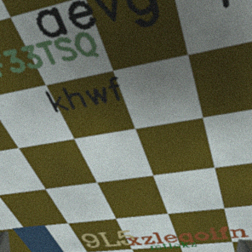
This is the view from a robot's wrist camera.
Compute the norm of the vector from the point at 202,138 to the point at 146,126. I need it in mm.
31 mm
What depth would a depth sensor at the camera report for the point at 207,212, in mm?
241 mm
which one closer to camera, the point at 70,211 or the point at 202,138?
the point at 202,138
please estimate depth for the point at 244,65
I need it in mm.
174 mm
